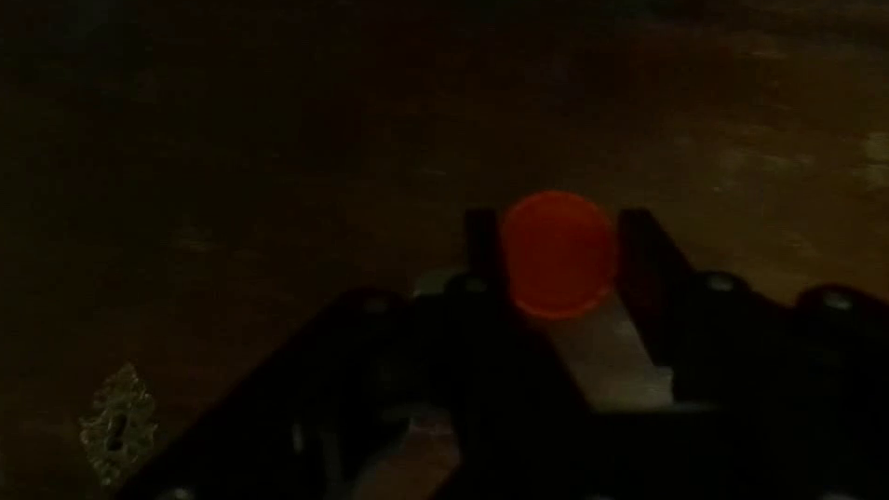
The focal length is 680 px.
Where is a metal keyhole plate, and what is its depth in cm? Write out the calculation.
Position in the image: (116, 425)
Edge pixels: (82, 444), (153, 411)
Size in pixels = √((153 − 82)² + (444 − 411)²) = 78 px
Physical size ≈ 3.8 cm
Depth = focal length × physical size / size in pixels = 680 × 3.8 / 78 = 33.1 cm
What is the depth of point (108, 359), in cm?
34.7
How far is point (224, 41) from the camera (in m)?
0.379
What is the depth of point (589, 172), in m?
0.365
